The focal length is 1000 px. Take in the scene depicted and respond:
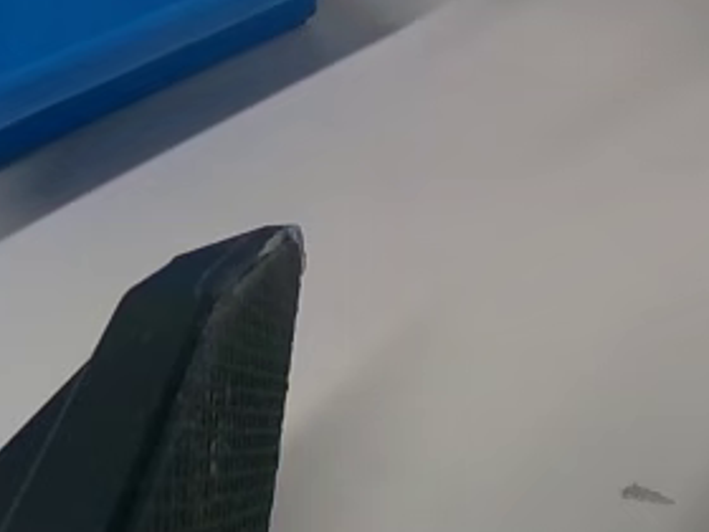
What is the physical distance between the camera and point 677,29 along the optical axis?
0.843ft

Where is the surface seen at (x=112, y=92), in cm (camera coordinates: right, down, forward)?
(-5.4, -3.9, 23.0)

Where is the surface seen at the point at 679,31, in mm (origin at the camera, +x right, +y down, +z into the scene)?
(87, -63, 256)

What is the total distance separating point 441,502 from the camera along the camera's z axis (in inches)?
5.73

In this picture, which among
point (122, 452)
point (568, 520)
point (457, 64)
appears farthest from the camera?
point (457, 64)

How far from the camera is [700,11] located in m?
0.27

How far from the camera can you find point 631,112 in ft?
0.74

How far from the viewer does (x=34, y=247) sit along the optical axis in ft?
0.66

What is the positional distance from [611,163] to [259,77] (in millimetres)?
89

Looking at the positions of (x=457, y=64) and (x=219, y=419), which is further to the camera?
(x=457, y=64)

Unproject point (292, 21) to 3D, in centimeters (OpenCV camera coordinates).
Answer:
(-1.6, -6.4, 26.1)

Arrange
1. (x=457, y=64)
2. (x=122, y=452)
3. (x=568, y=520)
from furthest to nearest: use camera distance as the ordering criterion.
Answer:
1. (x=457, y=64)
2. (x=568, y=520)
3. (x=122, y=452)

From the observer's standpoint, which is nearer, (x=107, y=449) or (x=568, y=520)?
(x=107, y=449)

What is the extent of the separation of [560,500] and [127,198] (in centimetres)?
11.1

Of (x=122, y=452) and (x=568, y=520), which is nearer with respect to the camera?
(x=122, y=452)

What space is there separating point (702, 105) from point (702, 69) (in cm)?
1.8

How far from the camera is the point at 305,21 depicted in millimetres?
267

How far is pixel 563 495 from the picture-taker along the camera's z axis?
0.473 feet

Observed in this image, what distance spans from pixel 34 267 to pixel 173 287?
0.12 meters

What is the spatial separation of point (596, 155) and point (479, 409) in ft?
0.26

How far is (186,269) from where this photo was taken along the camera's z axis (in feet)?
0.29

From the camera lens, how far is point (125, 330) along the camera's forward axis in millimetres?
78

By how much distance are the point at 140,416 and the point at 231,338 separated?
1.4cm
